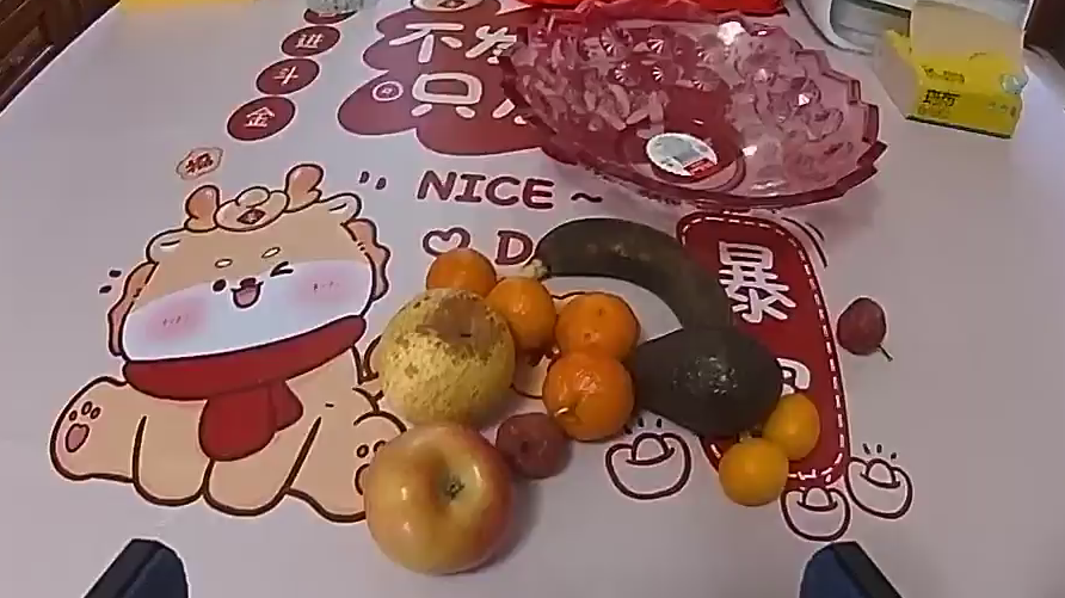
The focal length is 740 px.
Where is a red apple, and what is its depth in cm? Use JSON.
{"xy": [439, 499], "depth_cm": 29.6}
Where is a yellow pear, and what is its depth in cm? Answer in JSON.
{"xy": [445, 358], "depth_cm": 33.4}
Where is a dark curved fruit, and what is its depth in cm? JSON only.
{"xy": [640, 266], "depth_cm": 42.4}
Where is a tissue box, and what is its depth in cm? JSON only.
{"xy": [956, 87], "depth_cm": 54.6}
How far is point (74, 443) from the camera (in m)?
0.363
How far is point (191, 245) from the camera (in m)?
0.462
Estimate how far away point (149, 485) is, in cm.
34.9
